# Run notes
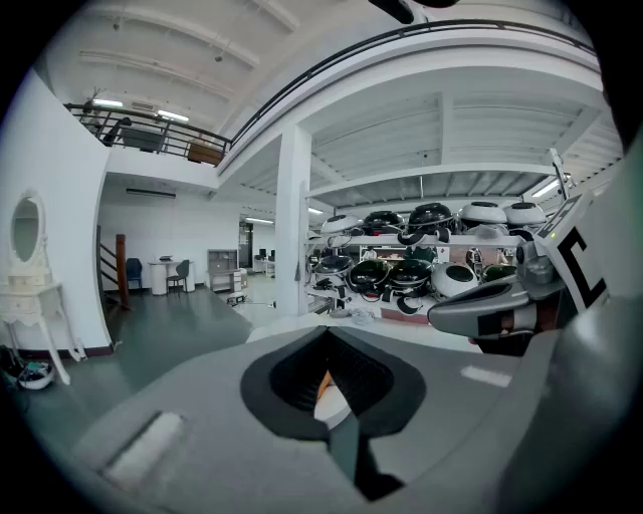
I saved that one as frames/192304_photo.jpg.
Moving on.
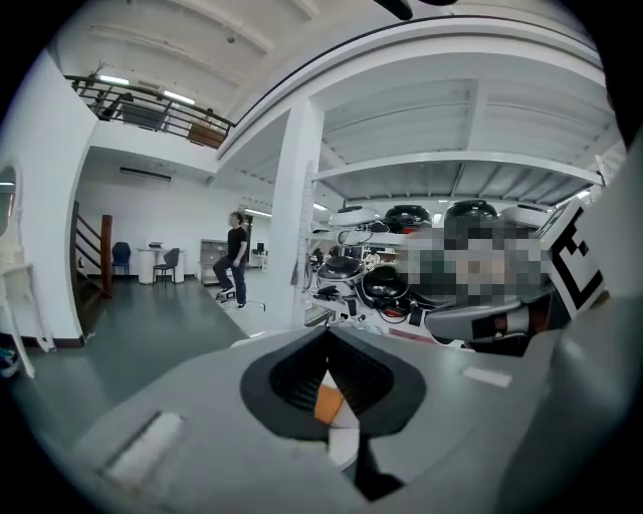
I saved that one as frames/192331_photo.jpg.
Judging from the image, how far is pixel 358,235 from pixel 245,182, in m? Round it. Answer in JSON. {"estimate_m": 3.6}
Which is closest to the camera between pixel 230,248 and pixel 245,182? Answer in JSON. {"estimate": "pixel 230,248"}
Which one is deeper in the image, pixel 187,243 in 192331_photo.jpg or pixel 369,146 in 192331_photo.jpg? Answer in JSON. {"estimate": "pixel 187,243 in 192331_photo.jpg"}
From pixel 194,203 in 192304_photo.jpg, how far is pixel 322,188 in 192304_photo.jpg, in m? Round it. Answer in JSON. {"estimate_m": 3.9}
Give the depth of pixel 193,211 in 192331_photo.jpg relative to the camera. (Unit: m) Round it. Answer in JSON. {"estimate_m": 2.9}
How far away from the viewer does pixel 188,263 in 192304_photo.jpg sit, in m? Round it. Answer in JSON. {"estimate_m": 2.7}
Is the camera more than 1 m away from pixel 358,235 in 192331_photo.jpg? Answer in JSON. {"estimate": false}
